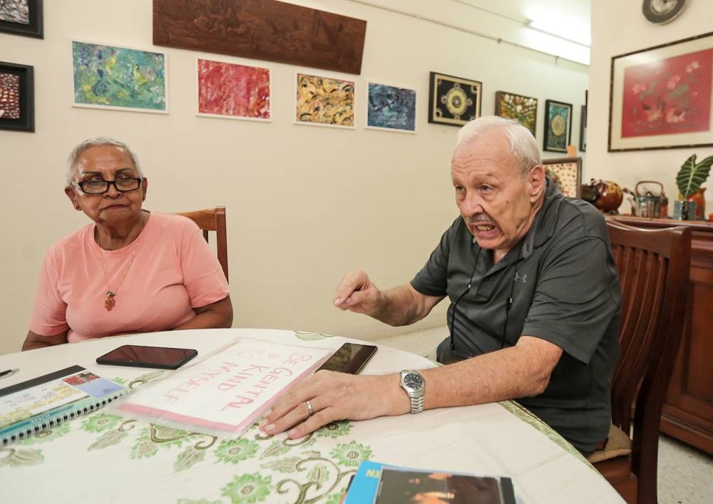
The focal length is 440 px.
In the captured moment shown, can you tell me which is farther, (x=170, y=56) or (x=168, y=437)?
(x=170, y=56)

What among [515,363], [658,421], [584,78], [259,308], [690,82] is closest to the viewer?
[515,363]

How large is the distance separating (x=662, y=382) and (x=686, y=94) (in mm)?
1883

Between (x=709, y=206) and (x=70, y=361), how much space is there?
108 inches

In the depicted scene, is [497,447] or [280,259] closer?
[497,447]

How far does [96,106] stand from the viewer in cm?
232

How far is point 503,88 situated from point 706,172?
2.08 meters

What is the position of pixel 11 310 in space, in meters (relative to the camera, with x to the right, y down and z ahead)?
(-1.76, 0.30, 2.26)

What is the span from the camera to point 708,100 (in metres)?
2.20

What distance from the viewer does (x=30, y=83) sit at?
216 cm

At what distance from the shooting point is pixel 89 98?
2.31m

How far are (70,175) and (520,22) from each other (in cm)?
377

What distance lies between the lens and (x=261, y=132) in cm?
280

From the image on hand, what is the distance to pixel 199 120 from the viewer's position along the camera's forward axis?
2605mm

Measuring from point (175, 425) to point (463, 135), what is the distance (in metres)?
0.92

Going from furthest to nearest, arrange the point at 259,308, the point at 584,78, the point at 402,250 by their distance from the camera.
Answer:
the point at 584,78 → the point at 402,250 → the point at 259,308

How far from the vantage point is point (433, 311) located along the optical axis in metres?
3.73

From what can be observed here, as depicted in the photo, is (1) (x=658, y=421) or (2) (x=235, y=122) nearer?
(1) (x=658, y=421)

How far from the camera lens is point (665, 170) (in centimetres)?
240

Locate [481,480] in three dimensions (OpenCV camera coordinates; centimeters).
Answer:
(15, 28, 54)

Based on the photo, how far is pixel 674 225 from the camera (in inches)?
76.0

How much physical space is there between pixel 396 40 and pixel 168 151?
1.82 metres

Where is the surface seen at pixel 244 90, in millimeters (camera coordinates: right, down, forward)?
(-687, -986, 2709)
